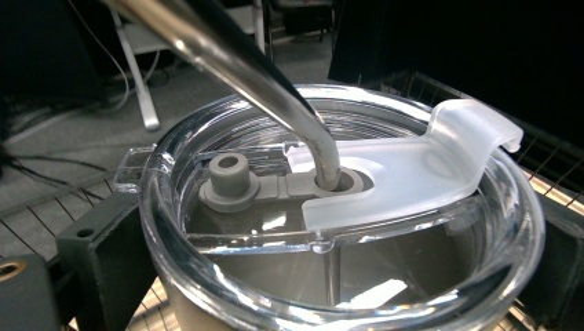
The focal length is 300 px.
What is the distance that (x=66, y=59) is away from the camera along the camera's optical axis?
1368mm

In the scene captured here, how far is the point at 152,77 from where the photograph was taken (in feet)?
6.160

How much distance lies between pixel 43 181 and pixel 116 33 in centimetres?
80.6

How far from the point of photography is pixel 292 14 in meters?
1.912

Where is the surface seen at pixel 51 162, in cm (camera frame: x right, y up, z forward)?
(-107.9, 1.7, 133.0)

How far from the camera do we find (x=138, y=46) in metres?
1.578

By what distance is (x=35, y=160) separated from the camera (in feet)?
4.371

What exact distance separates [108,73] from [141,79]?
19.8cm

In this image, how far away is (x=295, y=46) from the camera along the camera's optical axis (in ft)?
7.326

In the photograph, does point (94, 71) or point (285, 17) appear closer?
point (94, 71)

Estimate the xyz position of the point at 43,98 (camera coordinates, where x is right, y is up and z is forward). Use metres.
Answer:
(-1.305, 0.352, 1.555)

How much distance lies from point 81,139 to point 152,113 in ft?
1.133

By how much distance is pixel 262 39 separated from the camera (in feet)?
5.990

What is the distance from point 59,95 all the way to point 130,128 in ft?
1.340

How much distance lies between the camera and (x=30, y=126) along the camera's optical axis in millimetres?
1518

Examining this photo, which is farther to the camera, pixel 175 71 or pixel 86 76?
pixel 175 71
